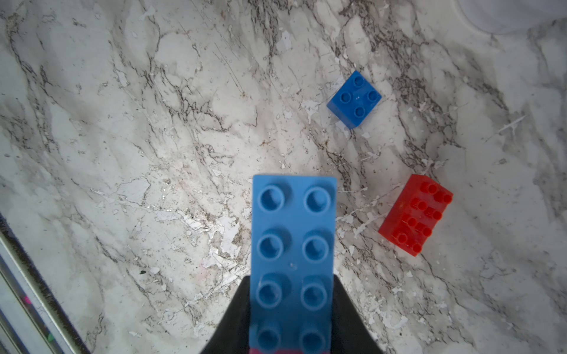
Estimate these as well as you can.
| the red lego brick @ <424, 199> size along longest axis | 2.4 in |
